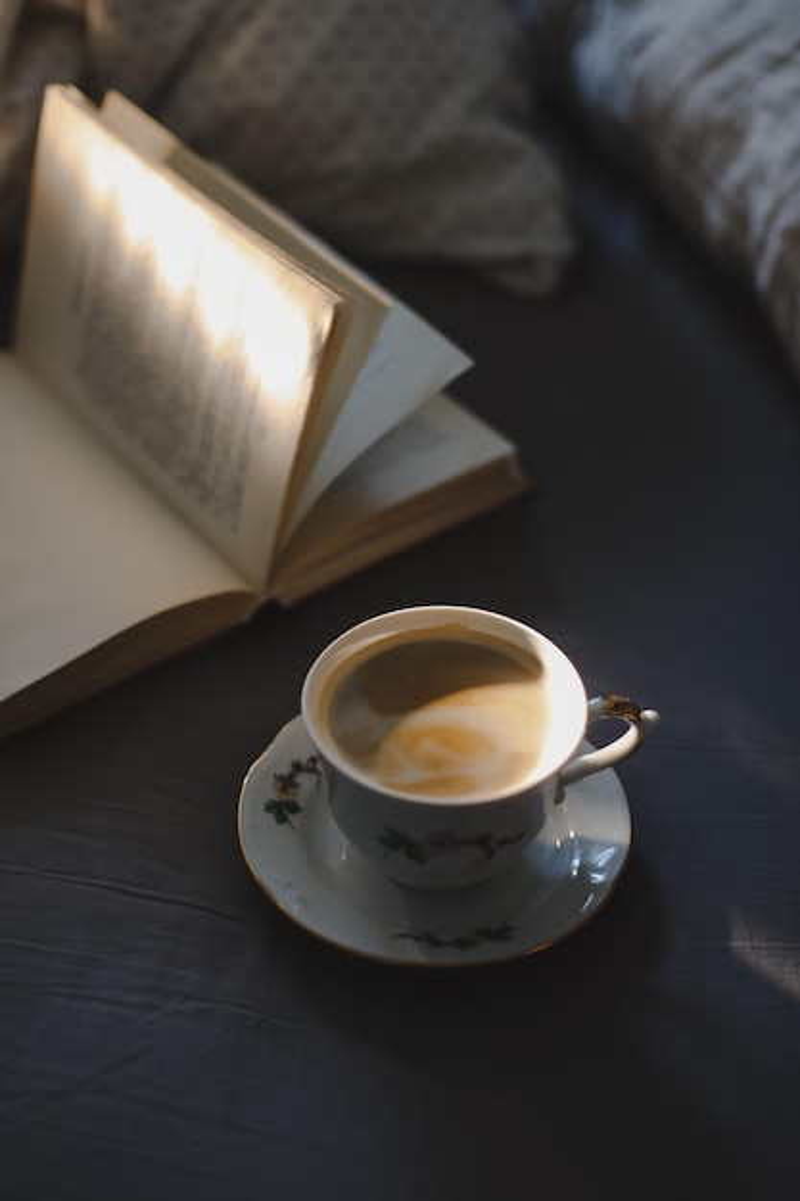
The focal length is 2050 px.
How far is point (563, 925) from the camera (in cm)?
67.7
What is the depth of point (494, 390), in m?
0.96
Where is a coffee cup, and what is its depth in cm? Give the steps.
Pixel: (451, 739)
Endpoints: (317, 747), (655, 724)
Apparent size = sqrt((655 - 317)^2 + (747 - 724)^2) = 339 px
True size ≈ 11.2 cm
Distance = focal length * true size / apparent size = 2050 * 11.2 / 339 = 67.7 cm
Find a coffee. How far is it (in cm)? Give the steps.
Pixel: (438, 712)
Endpoints: (319, 706), (545, 716)
Apparent size = sqrt((545 - 319)^2 + (716 - 706)^2) = 226 px
True size ≈ 7.6 cm
Distance = focal length * true size / apparent size = 2050 * 7.6 / 226 = 68.9 cm
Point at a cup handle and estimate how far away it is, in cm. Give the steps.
Pixel: (616, 745)
Endpoints: (559, 791), (637, 706)
Apparent size = sqrt((637 - 559)^2 + (791 - 706)^2) = 115 px
True size ≈ 3.9 cm
Distance = focal length * true size / apparent size = 2050 * 3.9 / 115 = 69.5 cm
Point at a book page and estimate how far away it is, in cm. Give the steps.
Pixel: (171, 329)
Endpoints: (45, 102), (279, 528)
Apparent size = sqrt((279 - 45)^2 + (528 - 102)^2) = 486 px
True size ≈ 20.5 cm
Distance = focal length * true size / apparent size = 2050 * 20.5 / 486 = 86.5 cm
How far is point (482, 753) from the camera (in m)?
0.67
